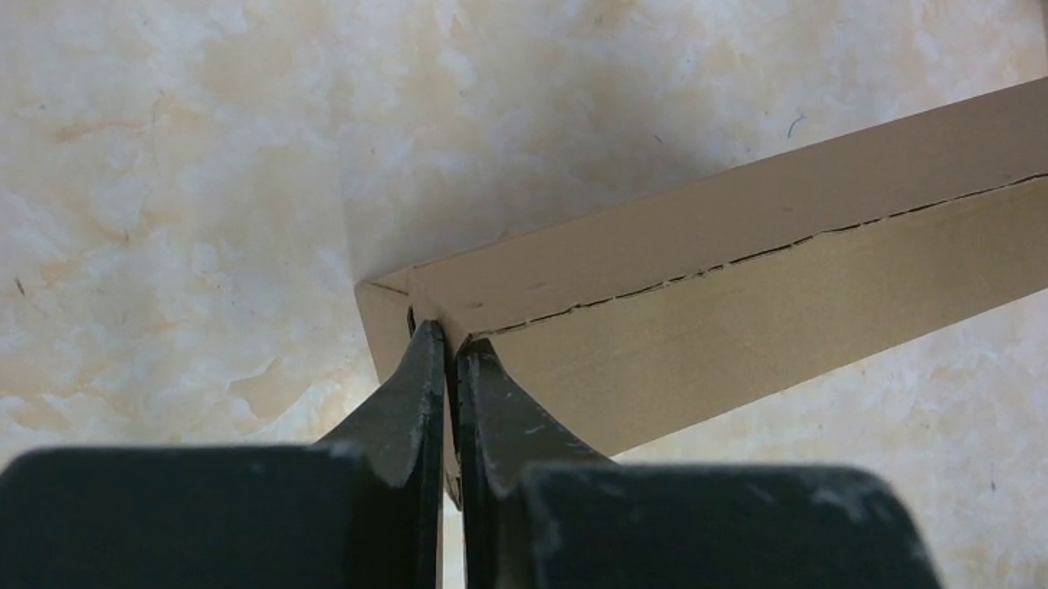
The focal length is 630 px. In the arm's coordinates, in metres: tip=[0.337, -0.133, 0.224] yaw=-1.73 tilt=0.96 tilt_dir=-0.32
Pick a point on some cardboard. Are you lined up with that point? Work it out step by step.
Cardboard: pixel (667, 308)
Going straight down, the gripper lands at: (374, 317)
Error right in the image ≈ 0.071 m
Error up in the image ≈ 0.007 m
Image right, in the arm's axes = (cos(yaw), sin(yaw)) = (cos(-1.73), sin(-1.73)) = (-0.159, -0.987)
Image up, in the arm's axes = (-sin(yaw), cos(yaw)) = (0.987, -0.159)
Move = error right · image right + error up · image up = 0.071 · (-0.159, -0.987) + 0.007 · (0.987, -0.159) = (-0.004, -0.071) m
Goal = tip + move = (0.337, -0.133) + (-0.004, -0.071) = (0.333, -0.204) m
Length of the move = √((-0.004)² + (-0.071)²) = 0.071 m
Lined up (within 0.02 m)? 0.071 ≥ 0.02, so no
